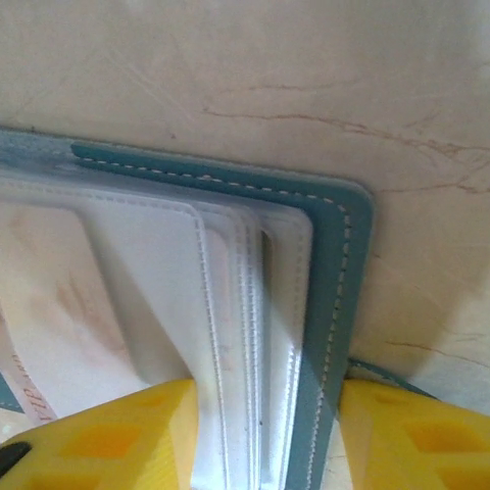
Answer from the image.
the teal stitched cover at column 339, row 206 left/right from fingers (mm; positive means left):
-11
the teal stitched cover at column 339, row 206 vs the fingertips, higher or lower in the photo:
higher
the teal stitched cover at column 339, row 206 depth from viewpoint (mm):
66
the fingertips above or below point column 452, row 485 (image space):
above
